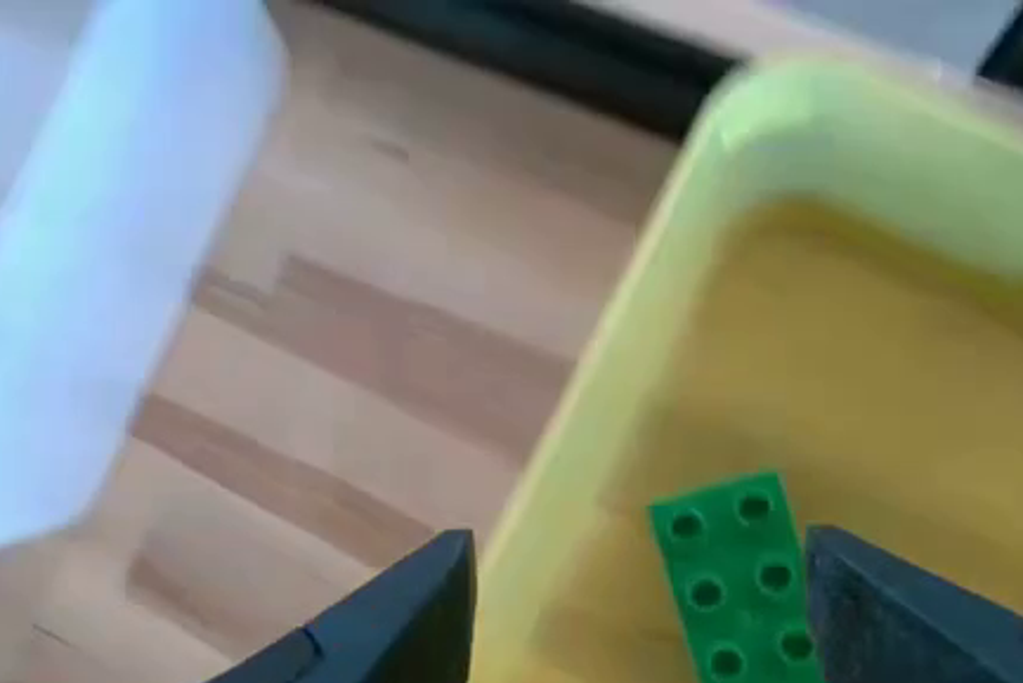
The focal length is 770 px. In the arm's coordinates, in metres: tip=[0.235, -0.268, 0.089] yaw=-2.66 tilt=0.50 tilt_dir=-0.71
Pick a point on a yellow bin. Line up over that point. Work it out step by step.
Yellow bin: pixel (929, 322)
Spot straight below the gripper: (681, 538)
Error right in the picture ~ 0.061 m
Error up in the picture ~ 0.053 m
Picture right, in the arm's axes = (cos(yaw), sin(yaw)) = (cos(-2.66), sin(-2.66)) = (-0.886, -0.463)
Picture up, in the arm's axes = (-sin(yaw), cos(yaw)) = (0.463, -0.886)
Move = error right * picture right + error up * picture up = 0.061 * (-0.886, -0.463) + 0.053 * (0.463, -0.886) = (-0.030, -0.075) m
New position = tip + move = (0.235, -0.268) + (-0.030, -0.075) = (0.205, -0.343) m
Length of the move = sqrt((-0.030)**2 + (-0.075)**2) = 0.081 m
Lined up already (within 0.02 m)? 0.081 >= 0.02, so no
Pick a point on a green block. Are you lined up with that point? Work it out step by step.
Green block: pixel (726, 528)
Spot straight below the gripper: (681, 538)
Error right in the picture ~ 0.010 m
Error up in the picture ~ 0.002 m
Picture right, in the arm's axes = (cos(yaw), sin(yaw)) = (cos(-2.66), sin(-2.66)) = (-0.886, -0.463)
Picture up, in the arm's axes = (-sin(yaw), cos(yaw)) = (0.463, -0.886)
Move = error right * picture right + error up * picture up = 0.010 * (-0.886, -0.463) + 0.002 * (0.463, -0.886) = (-0.008, -0.006) m
New position = tip + move = (0.235, -0.268) + (-0.008, -0.006) = (0.227, -0.274) m
Length of the move = sqrt((-0.008)**2 + (-0.006)**2) = 0.010 m
Lined up (within 0.02 m)? 0.010 < 0.02, so yes
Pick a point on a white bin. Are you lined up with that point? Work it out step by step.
White bin: pixel (83, 98)
Spot straight below the gripper: (681, 538)
Error right in the picture ~ -0.122 m
Error up in the picture ~ 0.094 m
Picture right, in the arm's axes = (cos(yaw), sin(yaw)) = (cos(-2.66), sin(-2.66)) = (-0.886, -0.463)
Picture up, in the arm's axes = (-sin(yaw), cos(yaw)) = (0.463, -0.886)
Move = error right * picture right + error up * picture up = -0.122 * (-0.886, -0.463) + 0.094 * (0.463, -0.886) = (0.152, -0.027) m
New position = tip + move = (0.235, -0.268) + (0.152, -0.027) = (0.387, -0.295) m
Length of the move = sqrt(0.152**2 + (-0.027)**2) = 0.154 m
Lined up (within 0.02 m)? 0.154 >= 0.02, so no
